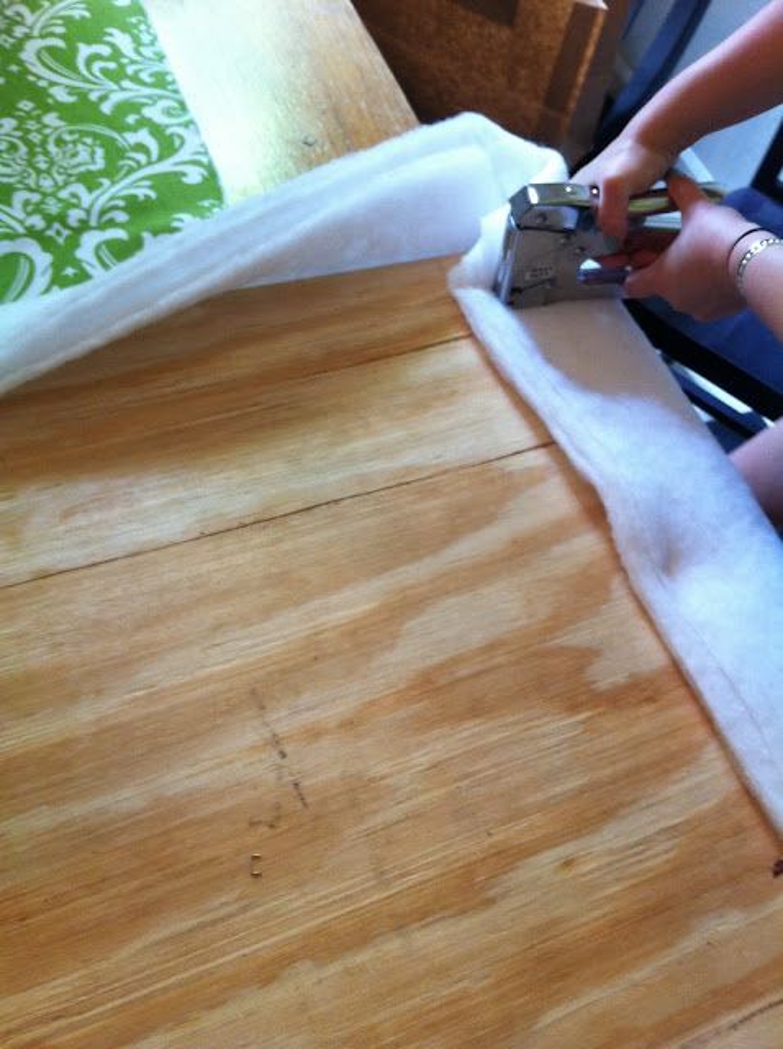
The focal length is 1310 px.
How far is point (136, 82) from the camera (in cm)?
107.8
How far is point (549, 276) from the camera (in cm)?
96.0
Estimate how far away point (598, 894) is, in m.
0.760
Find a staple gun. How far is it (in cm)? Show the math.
Position in the image: (572, 241)
Edges: (498, 269), (719, 189)
Apparent size = √((719 - 498)² + (269 - 189)²) = 235 px
True size ≈ 17.0 cm
Distance from the camera = focal length · true size / apparent size = 1310 · 17.0 / 235 = 94.8 cm
